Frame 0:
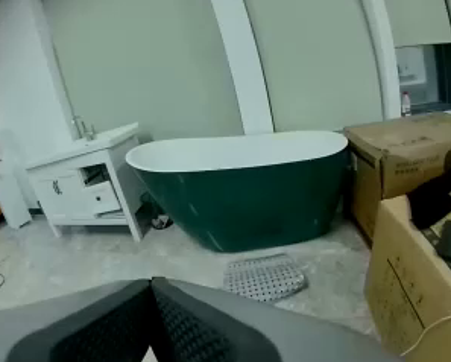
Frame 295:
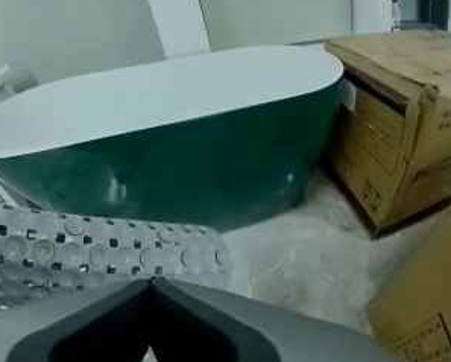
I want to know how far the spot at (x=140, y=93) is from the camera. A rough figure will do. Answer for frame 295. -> ~0.9 metres
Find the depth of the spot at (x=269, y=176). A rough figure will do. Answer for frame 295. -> ~0.7 metres
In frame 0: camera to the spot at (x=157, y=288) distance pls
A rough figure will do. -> ~0.1 metres
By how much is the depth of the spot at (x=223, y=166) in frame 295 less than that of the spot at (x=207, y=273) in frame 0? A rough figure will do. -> 0.6 metres
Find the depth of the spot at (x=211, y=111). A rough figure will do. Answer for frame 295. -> ~0.5 metres
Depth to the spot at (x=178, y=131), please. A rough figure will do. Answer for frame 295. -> ~0.5 metres
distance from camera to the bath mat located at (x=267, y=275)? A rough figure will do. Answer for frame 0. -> ~1.1 metres
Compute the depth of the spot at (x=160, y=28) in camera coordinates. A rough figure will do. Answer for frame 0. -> ~1.4 metres
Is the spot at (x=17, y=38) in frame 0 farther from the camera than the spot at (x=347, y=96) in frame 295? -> yes
